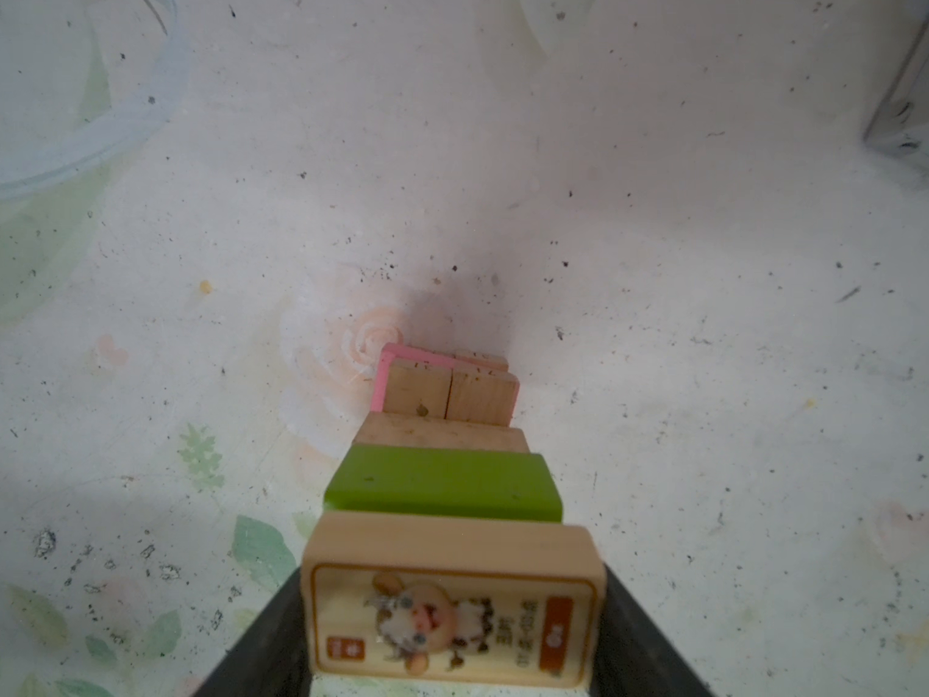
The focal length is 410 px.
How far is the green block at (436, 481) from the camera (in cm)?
10.8
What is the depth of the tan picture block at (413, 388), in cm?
15.9
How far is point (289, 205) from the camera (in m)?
0.189
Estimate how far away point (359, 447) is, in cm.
12.5
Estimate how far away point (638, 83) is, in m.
0.176
